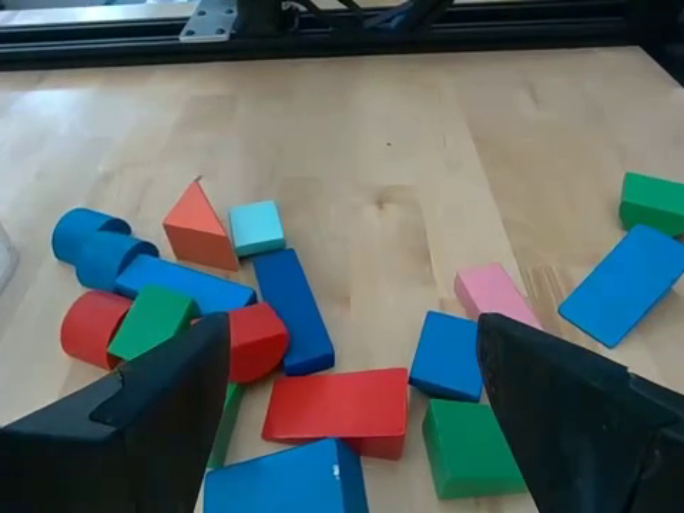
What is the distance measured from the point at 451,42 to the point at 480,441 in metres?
0.393

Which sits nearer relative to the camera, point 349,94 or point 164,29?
point 349,94

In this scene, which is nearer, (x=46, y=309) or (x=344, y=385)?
(x=344, y=385)

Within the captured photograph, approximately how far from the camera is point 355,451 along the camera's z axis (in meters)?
0.188

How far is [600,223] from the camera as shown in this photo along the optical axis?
0.951 ft

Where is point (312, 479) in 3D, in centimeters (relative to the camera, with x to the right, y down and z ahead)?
(-1.1, 8.1, 16.5)

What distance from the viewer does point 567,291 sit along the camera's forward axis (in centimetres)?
25.4

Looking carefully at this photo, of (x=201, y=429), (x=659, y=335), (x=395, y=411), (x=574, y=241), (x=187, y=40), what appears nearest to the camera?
(x=201, y=429)

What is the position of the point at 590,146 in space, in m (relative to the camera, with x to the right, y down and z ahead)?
(0.179, -0.080, 0.346)

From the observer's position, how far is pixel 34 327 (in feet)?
0.779

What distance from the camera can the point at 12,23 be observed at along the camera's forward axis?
51.5 cm

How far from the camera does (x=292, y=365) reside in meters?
0.207

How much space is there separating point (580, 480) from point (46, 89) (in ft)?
1.710

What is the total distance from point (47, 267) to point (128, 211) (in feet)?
0.203

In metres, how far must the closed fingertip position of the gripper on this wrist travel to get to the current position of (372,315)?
0.134

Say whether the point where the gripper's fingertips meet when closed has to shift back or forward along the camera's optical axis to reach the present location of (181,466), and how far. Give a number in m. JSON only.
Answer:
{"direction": "back", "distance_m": 0.033}

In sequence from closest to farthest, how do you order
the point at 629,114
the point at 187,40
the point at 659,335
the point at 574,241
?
the point at 659,335, the point at 574,241, the point at 629,114, the point at 187,40

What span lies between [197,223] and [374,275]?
10.3 centimetres

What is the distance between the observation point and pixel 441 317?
0.217 metres

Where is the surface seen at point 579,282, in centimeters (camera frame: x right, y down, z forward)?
(12.8, 1.4, 25.8)

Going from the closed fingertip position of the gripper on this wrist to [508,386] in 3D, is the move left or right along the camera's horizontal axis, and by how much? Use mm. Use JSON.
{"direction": "right", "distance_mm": 31}

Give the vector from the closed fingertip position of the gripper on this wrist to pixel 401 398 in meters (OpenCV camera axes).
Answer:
(0.021, 0.035, 0.073)

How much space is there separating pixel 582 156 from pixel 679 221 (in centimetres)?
9.2

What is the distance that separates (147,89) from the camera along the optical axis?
42.2cm

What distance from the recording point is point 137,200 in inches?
12.26

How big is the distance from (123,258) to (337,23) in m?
0.340
